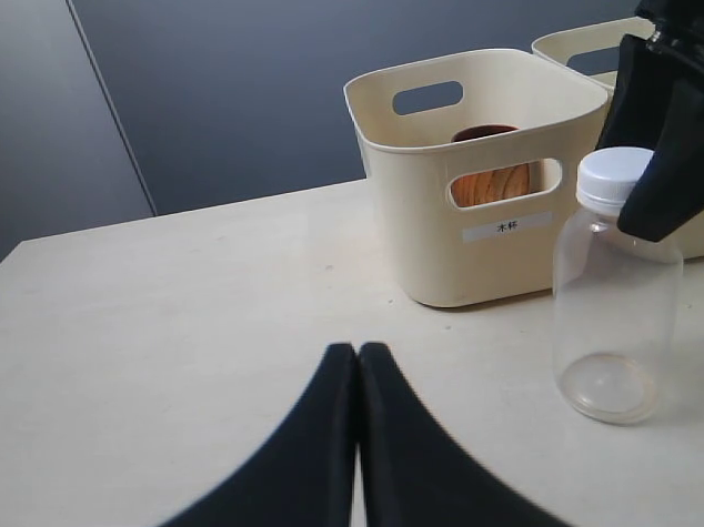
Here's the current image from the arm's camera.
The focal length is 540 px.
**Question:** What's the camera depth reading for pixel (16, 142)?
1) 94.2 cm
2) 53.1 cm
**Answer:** 1

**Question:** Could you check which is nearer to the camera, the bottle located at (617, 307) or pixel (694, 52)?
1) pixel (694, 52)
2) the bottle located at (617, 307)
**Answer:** 1

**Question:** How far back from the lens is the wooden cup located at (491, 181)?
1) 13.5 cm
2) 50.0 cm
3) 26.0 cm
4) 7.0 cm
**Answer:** 2

